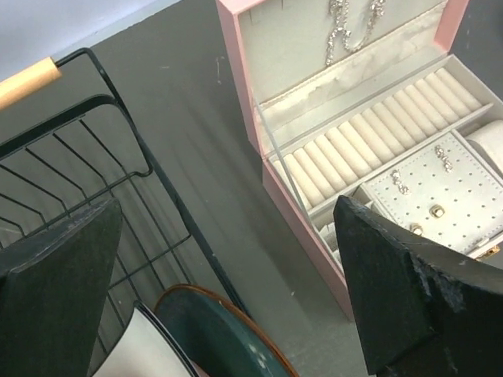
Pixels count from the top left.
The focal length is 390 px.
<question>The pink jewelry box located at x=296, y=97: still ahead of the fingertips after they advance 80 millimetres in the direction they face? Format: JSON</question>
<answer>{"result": true}</answer>
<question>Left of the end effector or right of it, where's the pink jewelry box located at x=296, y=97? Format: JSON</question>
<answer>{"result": "right"}</answer>
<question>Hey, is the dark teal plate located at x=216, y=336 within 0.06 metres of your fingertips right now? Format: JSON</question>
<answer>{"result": false}</answer>
